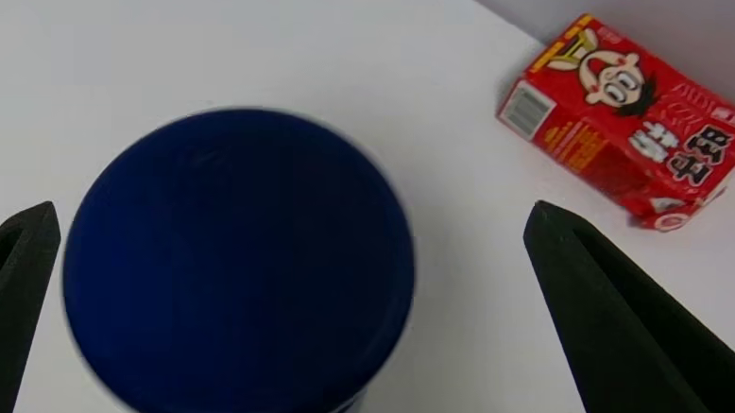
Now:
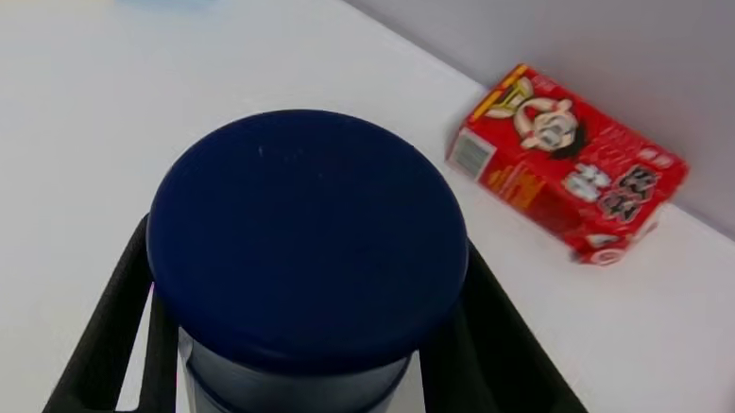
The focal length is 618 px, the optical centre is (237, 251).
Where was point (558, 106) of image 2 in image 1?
[625, 60]
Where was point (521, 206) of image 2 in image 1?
[578, 166]
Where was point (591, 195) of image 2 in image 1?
[658, 155]
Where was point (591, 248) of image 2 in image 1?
[654, 212]
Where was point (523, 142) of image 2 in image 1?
[588, 96]
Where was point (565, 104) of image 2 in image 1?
[632, 58]
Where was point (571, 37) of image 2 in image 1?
out of view
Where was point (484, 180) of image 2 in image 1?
[539, 137]
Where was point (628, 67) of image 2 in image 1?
[709, 17]
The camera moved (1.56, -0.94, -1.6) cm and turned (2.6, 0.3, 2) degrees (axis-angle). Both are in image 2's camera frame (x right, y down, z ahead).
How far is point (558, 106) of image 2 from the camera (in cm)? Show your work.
In image 1: (625, 60)
Lens distortion: small
Corrected for the turn = (625, 60) rotated by (-2.6, -0.3, -2) degrees = (609, 78)
Shift in x = 609 - 558 = 51 px
Pixels from centre = 609 - 237 = 372 px
Depth = (focal length · move right - pixels from centre · move ahead) / shift = (618 · 1.56 - 372 · (-1.6)) / 51 = (964.08 - (-595.2)) / 51 = 1559.28 / 51 = 30.6 cm
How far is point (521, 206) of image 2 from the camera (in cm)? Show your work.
In image 1: (578, 166)
Lens distortion: small
Corrected for the turn = (578, 166) rotated by (-2.6, -0.3, -2) degrees = (569, 183)
Shift in x = 569 - 521 = 48 px
Pixels from centre = 569 - 237 = 332 px
Depth = (focal length · move right - pixels from centre · move ahead) / shift = (618 · 1.56 - 332 · (-1.6)) / 48 = (964.08 - (-531.2)) / 48 = 1495.28 / 48 = 31.2 cm
